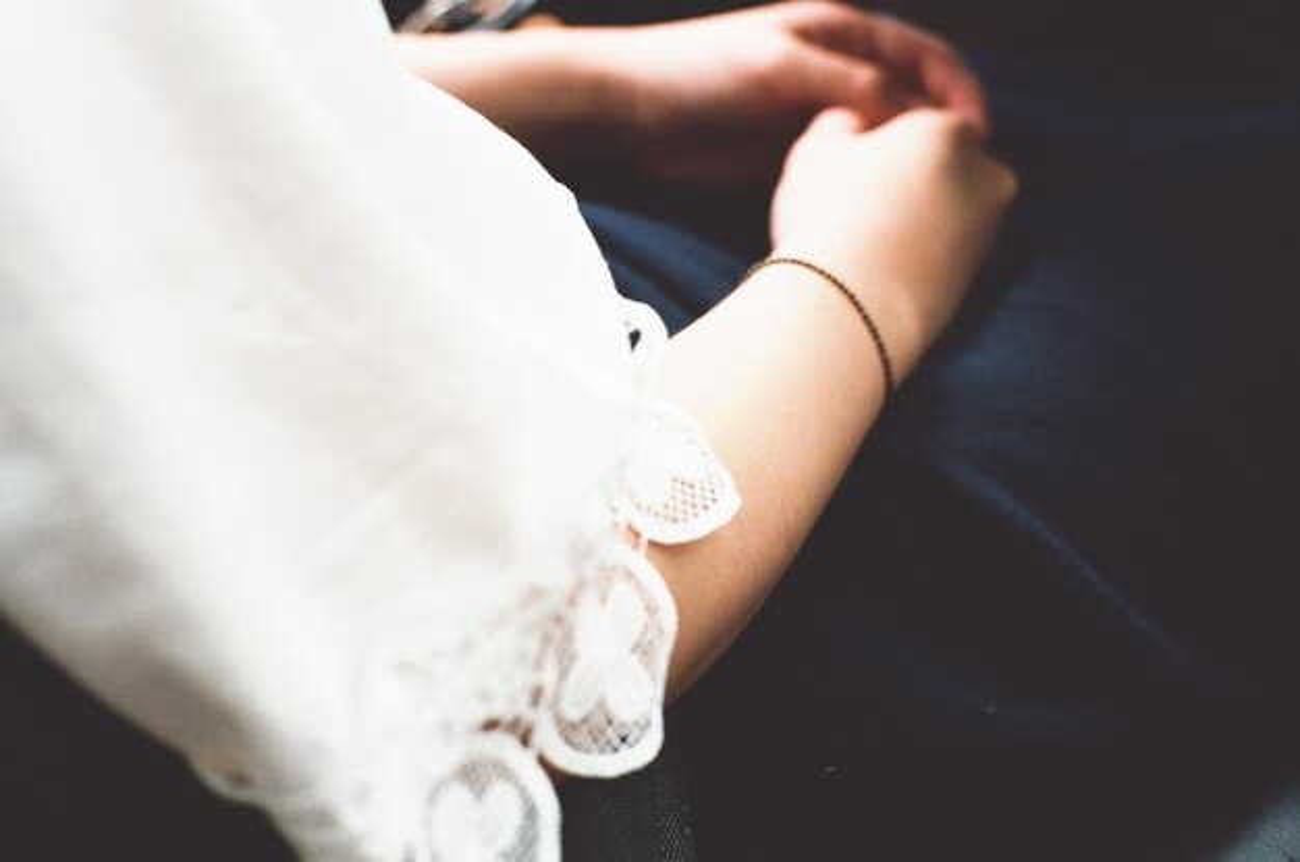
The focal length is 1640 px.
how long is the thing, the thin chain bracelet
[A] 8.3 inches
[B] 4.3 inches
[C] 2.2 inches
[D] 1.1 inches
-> C
